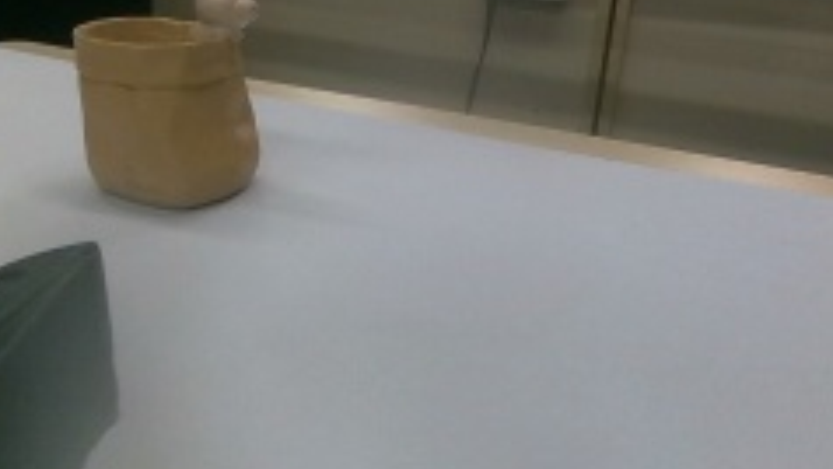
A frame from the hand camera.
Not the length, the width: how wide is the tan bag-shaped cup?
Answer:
roughly 7.3 cm
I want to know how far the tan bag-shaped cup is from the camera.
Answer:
That's 33.8 cm.
